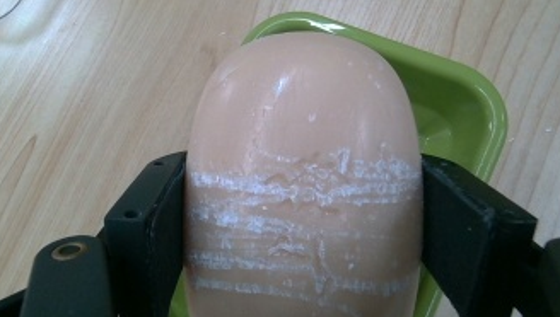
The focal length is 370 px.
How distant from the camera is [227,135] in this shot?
0.078 meters

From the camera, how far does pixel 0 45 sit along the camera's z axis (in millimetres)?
187

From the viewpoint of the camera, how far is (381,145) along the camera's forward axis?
0.253 feet

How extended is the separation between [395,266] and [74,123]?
16.1 centimetres

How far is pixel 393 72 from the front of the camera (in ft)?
0.285

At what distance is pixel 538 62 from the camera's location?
0.157 meters

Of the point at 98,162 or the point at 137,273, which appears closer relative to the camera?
the point at 137,273

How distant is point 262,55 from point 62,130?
13.4cm

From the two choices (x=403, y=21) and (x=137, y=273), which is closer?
(x=137, y=273)

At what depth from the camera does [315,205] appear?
0.239 feet

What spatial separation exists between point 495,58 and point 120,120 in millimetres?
166

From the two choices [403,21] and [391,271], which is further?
[403,21]

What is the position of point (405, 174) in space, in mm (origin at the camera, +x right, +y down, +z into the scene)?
(26, 3, 79)

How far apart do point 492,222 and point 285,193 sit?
37mm

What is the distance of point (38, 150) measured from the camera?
171 mm

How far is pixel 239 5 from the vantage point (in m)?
0.177

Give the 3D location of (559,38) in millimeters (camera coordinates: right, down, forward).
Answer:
(113, -49, 158)

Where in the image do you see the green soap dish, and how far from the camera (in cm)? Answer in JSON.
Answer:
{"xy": [470, 104], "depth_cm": 12.1}
